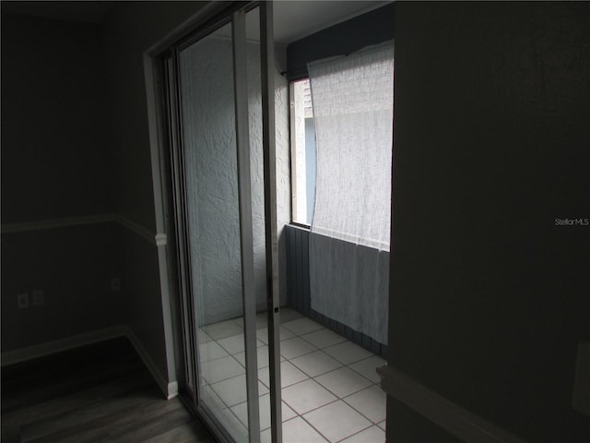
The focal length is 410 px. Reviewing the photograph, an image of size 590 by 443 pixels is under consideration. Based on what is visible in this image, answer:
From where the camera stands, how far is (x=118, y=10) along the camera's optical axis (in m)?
2.61

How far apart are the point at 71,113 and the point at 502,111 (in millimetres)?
3263

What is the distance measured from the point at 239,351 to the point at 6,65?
2604mm

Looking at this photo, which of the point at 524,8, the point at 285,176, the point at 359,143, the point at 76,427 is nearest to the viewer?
the point at 524,8

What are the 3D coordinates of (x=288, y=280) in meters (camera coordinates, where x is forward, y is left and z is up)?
(4.01, 0.07, -0.57)

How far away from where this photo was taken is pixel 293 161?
3859 millimetres

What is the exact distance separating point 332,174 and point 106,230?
1.88m

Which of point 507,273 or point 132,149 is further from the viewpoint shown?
point 132,149

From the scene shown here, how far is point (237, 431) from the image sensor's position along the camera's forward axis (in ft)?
6.69

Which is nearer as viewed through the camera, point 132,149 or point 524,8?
point 524,8

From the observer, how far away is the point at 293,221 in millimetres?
3963

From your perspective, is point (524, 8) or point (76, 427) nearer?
point (524, 8)

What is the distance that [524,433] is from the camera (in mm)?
685

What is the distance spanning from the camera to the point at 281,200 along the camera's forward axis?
390 cm

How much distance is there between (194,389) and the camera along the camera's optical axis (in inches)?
95.0

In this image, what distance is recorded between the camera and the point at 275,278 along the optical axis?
1.58m

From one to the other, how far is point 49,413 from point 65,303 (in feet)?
3.25

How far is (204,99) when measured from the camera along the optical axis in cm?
196

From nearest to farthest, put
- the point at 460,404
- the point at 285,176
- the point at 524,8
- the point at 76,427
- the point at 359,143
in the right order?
the point at 524,8 → the point at 460,404 → the point at 76,427 → the point at 359,143 → the point at 285,176

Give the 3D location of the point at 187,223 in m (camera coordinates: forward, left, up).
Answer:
(2.28, 0.59, -0.01)

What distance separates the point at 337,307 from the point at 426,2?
2.86 meters

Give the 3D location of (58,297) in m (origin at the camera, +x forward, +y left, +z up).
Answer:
(3.22, 1.84, -0.59)

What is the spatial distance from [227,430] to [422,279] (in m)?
1.74
